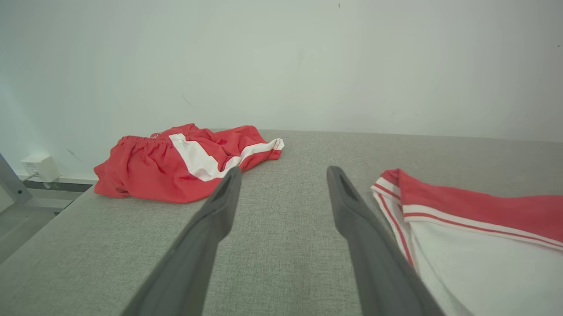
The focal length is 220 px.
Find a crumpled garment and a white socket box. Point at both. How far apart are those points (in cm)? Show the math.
Crumpled garment: at (176, 163), depth ≈ 30.1 cm
White socket box: at (40, 167), depth ≈ 70.0 cm
Difference in the image plane ≈ 68.6 cm
Depth difference = 70.0 - 30.1 = 39.9 cm
Distance = √(difference in the image plane² + depth difference²) = √(68.6² + 39.9²) = 79.4 cm
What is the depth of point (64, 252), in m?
0.213
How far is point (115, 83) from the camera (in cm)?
58.9
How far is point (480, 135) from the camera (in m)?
0.602
